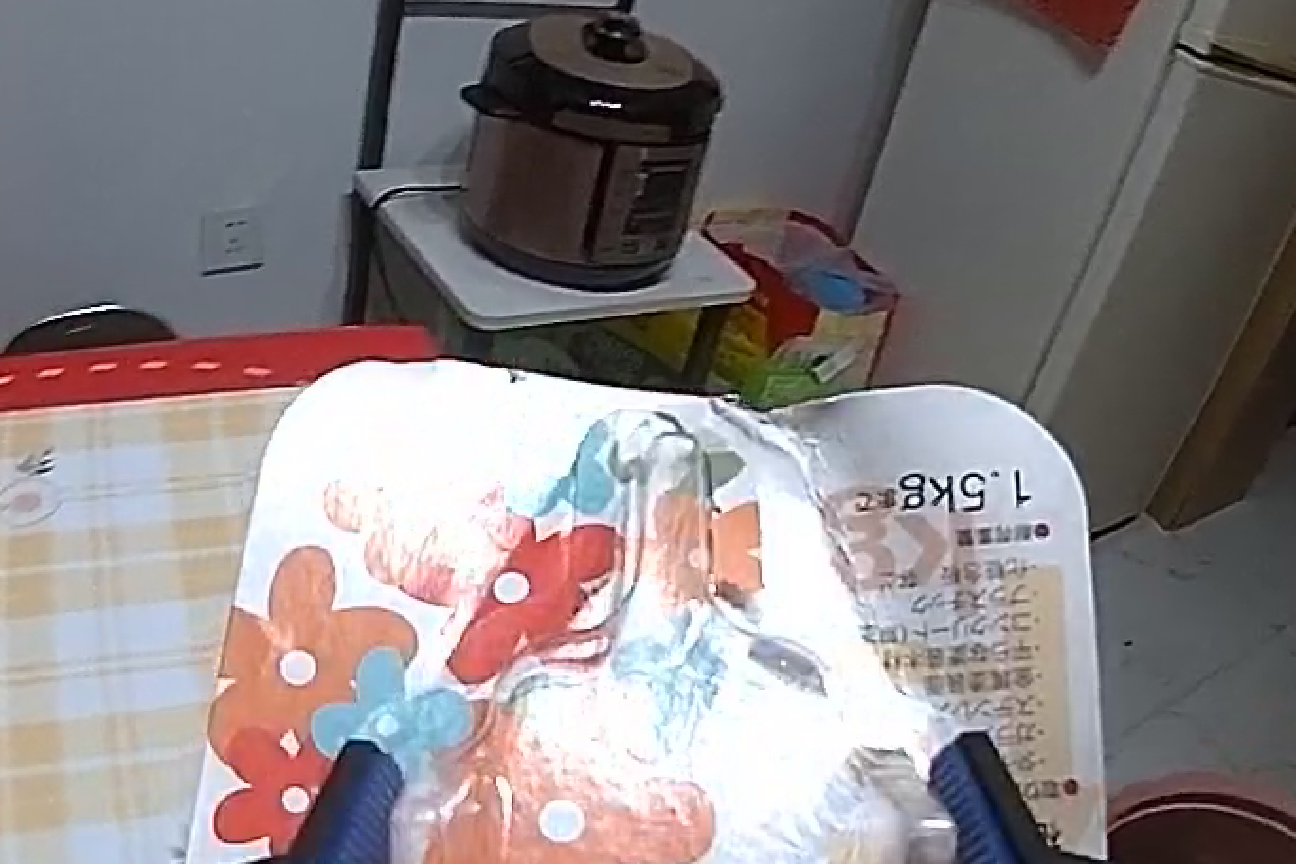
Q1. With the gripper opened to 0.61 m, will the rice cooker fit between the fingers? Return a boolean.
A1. True

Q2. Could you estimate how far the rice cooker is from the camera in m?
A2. About 1.2 m

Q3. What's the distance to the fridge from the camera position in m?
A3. About 1.5 m

